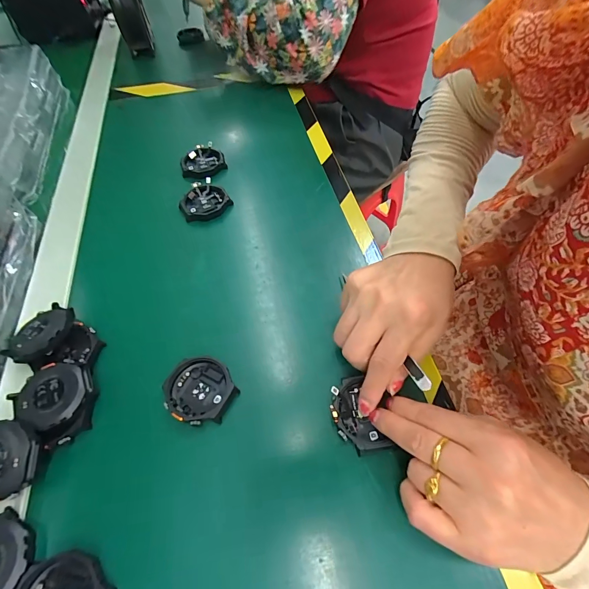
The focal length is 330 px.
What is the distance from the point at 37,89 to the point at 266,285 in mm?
454

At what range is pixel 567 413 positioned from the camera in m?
0.207

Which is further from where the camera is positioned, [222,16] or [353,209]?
[222,16]

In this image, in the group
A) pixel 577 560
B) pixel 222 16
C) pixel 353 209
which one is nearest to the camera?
pixel 577 560

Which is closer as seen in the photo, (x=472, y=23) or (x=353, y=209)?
(x=472, y=23)

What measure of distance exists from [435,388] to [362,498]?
0.095 m

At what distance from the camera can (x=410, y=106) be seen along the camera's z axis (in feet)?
2.258

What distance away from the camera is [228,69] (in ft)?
1.697

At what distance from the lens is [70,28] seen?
24.49 inches

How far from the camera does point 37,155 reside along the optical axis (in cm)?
41.3

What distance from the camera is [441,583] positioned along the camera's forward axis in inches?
7.28

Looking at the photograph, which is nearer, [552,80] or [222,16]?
[552,80]

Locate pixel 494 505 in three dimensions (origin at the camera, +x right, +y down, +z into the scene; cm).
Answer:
(10.0, 10.6, 16.4)

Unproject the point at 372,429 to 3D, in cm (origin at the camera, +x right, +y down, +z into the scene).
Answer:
(5.5, 9.6, 23.2)

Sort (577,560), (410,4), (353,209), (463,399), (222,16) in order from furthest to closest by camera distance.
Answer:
(410,4) > (222,16) > (353,209) > (463,399) > (577,560)

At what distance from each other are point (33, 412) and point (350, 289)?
24.5cm

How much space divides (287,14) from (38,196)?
0.394m

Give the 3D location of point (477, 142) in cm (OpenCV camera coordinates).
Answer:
(16.7, -13.8, 29.8)

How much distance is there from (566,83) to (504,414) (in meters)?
0.260

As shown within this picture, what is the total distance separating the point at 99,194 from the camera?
1.960 feet

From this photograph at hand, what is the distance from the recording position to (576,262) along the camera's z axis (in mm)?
177

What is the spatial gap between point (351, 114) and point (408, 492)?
651 millimetres

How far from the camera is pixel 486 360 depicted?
1.038 ft
